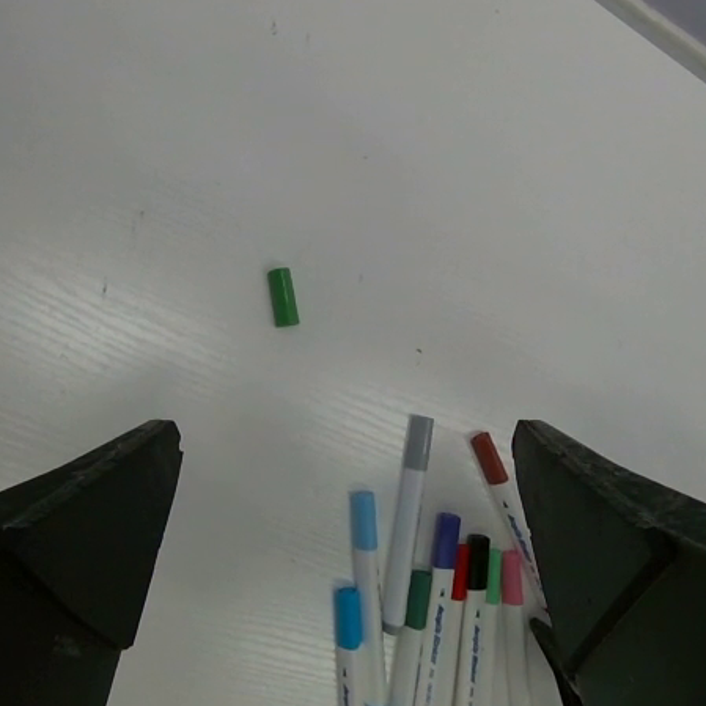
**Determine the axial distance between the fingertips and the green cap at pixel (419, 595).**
33 mm

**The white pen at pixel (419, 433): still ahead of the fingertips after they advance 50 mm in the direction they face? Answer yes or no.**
yes

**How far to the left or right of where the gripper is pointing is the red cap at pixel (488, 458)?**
76 mm to the right

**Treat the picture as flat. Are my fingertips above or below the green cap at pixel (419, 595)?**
above

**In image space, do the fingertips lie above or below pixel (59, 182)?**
below

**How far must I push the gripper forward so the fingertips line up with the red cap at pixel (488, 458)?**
103 mm

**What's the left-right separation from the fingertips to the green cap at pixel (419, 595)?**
34 mm to the right

